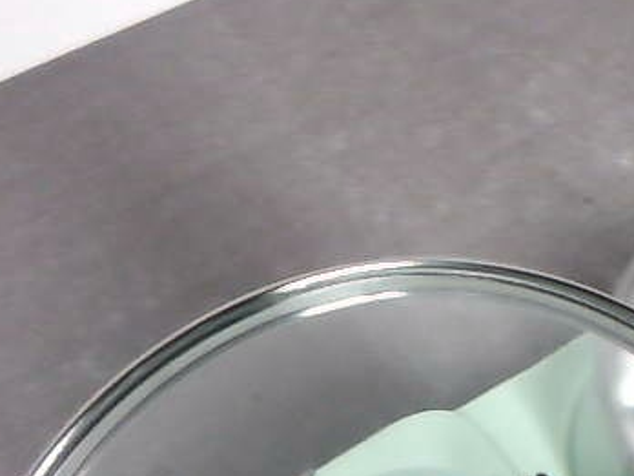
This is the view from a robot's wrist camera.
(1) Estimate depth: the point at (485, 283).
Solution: 18.1 cm
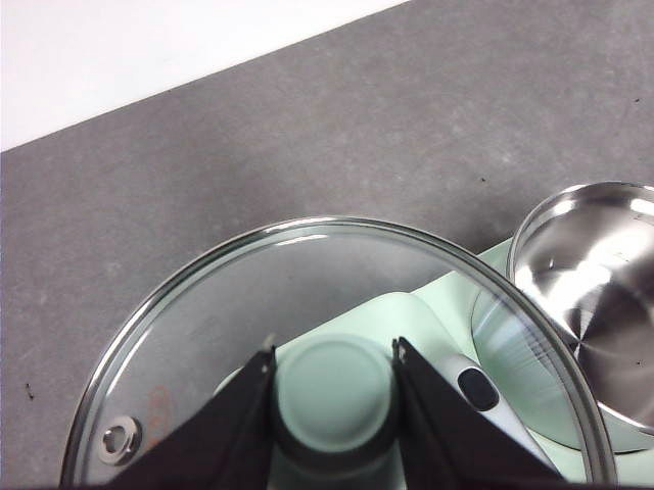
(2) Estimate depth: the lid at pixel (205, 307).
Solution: 16.9 cm
